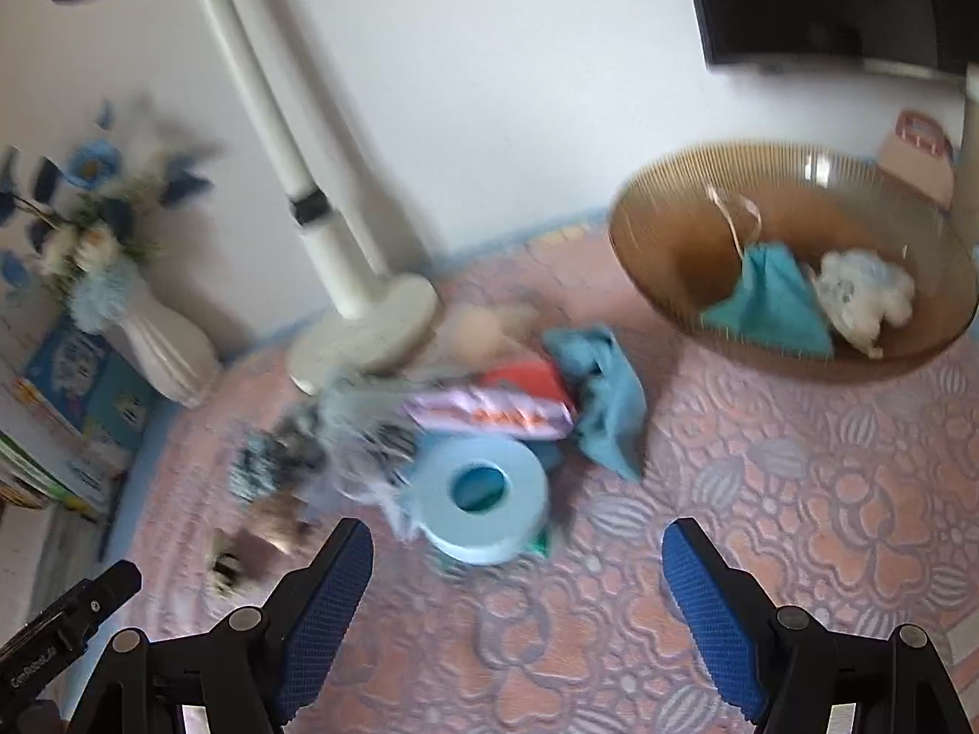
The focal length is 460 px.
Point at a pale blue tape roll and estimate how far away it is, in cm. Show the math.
Pixel: (484, 498)
Opposite edges: (408, 500), (548, 500)
Apparent size = 548 − 408 = 140 px
Actual size ≈ 6.9 cm
Depth = focal length × actual size / apparent size = 460 × 6.9 / 140 = 22.7 cm
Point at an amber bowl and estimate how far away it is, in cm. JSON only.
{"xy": [665, 206], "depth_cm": 32.7}
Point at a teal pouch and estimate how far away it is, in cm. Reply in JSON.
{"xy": [777, 306], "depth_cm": 25.9}
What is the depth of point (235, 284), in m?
0.453
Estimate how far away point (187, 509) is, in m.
0.334
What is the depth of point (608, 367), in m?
0.242
